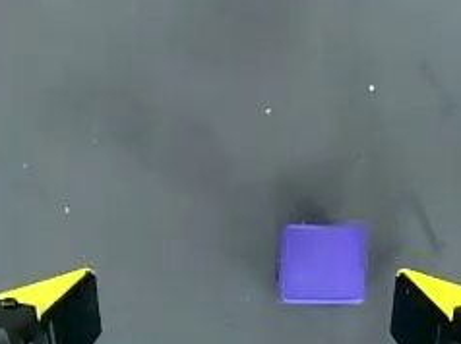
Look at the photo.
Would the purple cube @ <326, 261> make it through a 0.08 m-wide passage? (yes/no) Yes
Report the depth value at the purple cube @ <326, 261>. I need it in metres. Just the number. 0.142
